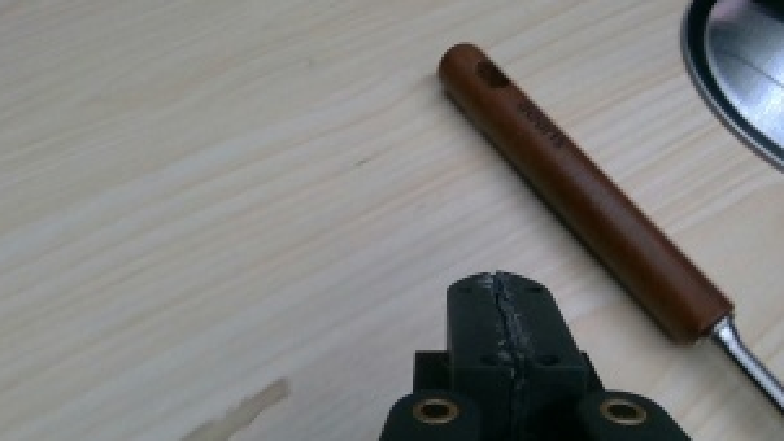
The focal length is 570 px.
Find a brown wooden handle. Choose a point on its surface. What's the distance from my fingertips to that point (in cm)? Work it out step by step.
Where the fingertips would meet: at (492, 323), depth ≈ 11.4 cm
Brown wooden handle: at (582, 195), depth ≈ 17.0 cm
Ahead = object depth - fingertip depth = 17.0 - 11.4 = 5.6 cm
Right of the fingertips ≈ 3.2 cm
Down from the fingertips ≈ -3.5 cm
Straight-line distance = √(ahead² + right² + down²) = √(5.6² + 3.2² + (-3.5)²) = 7.3 cm
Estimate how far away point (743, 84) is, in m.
0.211
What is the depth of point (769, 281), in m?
0.174
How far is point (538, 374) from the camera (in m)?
0.076
